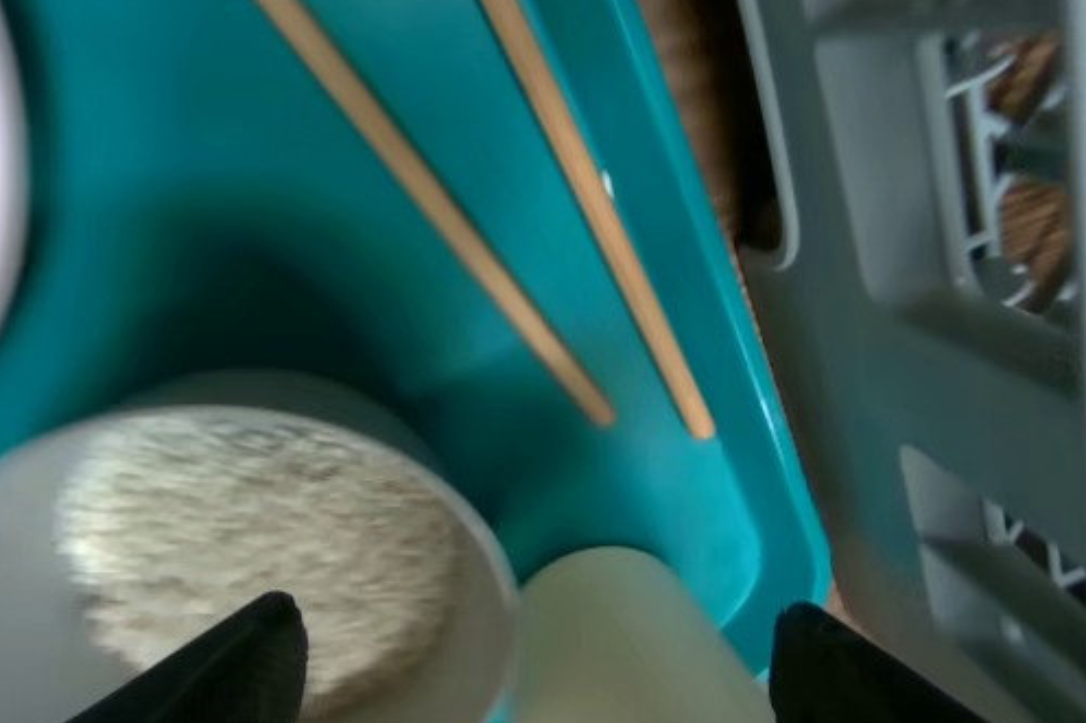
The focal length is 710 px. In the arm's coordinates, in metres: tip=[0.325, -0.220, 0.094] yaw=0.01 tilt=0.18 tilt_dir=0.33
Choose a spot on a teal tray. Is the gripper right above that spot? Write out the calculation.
Teal tray: pixel (278, 269)
Spot straight below the gripper: (475, 368)
Error right in the picture ≈ -0.045 m
Error up in the picture ≈ 0.027 m
Picture right, in the arm's axes = (cos(yaw), sin(yaw)) = (cos(0.01), sin(0.01)) = (1.000, 0.010)
Picture up, in the arm's axes = (-sin(yaw), cos(yaw)) = (-0.010, 1.000)
Move = error right × picture right + error up × picture up = -0.045 × (1.000, 0.010) + 0.027 × (-0.010, 1.000) = (-0.045, 0.027) m
Goal = tip + move = (0.325, -0.220) + (-0.045, 0.027) = (0.280, -0.193) m
Distance to move = √((-0.045)² + 0.027²) = 0.052 m
Lined up (within 0.02 m)? 0.052 ≥ 0.02, so no
